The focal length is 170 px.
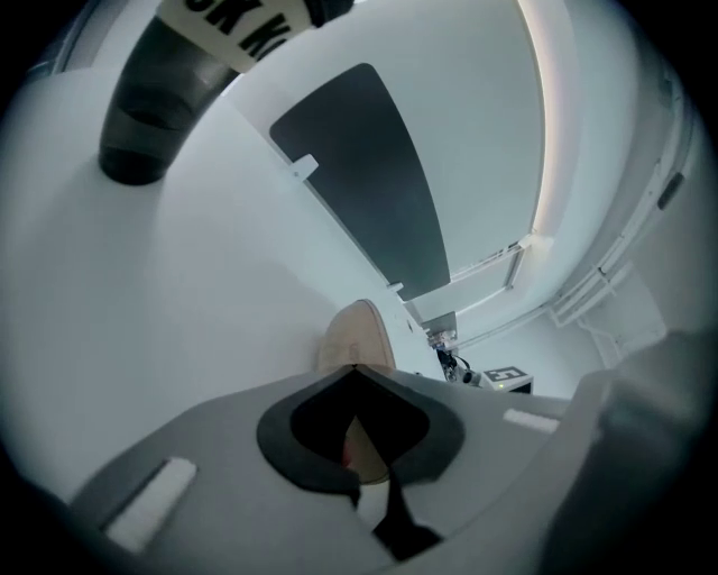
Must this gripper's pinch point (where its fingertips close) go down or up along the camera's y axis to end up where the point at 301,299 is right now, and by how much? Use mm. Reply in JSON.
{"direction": "up", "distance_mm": 36}

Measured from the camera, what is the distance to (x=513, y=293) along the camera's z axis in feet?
4.589

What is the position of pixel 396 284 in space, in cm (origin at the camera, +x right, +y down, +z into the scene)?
(15.8, -0.2, 66.1)

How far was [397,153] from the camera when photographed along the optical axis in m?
0.301

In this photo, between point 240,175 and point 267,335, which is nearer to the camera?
point 267,335

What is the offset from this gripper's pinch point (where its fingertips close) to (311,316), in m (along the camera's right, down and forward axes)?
(-0.065, -0.015, 0.095)

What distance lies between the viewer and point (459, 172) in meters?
0.490

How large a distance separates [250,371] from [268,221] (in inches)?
6.95

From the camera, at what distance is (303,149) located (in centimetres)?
28.0

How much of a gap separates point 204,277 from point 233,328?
46 mm

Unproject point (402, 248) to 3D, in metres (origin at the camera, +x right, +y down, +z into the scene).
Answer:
(0.144, -0.116, 0.522)

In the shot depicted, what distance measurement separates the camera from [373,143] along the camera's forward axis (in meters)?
0.283

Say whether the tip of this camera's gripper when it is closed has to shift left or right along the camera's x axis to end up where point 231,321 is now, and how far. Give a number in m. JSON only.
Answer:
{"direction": "left", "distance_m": 0.107}

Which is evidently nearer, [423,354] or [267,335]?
[267,335]

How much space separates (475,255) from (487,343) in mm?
2256

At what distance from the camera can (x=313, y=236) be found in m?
0.292

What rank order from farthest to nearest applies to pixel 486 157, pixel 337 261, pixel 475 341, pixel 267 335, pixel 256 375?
1. pixel 475 341
2. pixel 486 157
3. pixel 337 261
4. pixel 267 335
5. pixel 256 375

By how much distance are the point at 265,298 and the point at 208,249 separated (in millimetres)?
69

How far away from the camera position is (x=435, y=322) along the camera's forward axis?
3.466ft

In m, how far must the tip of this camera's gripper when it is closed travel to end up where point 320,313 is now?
0.128

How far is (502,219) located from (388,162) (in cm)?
76.7

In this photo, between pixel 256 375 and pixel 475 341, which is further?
pixel 475 341

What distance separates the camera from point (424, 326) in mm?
1082

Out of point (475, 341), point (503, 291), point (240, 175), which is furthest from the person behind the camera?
point (475, 341)

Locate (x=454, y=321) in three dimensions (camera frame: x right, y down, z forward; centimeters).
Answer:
(68.6, 25.6, 107.4)

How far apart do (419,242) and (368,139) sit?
32.4cm

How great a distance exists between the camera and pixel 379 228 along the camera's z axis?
456mm
